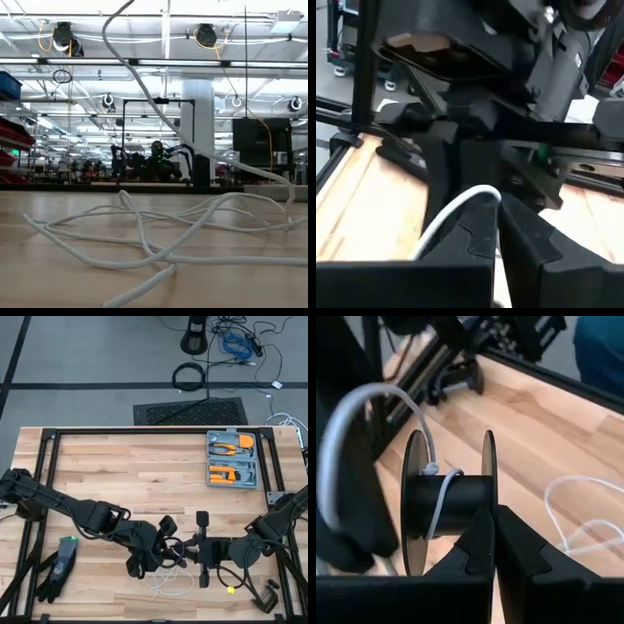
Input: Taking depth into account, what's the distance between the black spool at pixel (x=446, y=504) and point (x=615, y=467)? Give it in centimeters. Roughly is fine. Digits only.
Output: 26
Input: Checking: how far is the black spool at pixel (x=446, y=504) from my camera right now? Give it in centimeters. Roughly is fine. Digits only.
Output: 12
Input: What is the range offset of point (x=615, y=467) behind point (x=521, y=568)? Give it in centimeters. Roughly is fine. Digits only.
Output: 25
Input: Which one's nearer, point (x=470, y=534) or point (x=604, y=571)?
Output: point (x=470, y=534)
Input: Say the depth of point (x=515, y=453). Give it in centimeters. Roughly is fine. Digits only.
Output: 39
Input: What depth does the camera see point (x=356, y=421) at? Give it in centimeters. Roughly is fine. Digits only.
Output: 8
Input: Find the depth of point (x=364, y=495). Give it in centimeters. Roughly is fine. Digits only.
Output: 6
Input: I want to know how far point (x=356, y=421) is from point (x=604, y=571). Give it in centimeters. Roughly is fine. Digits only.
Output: 29
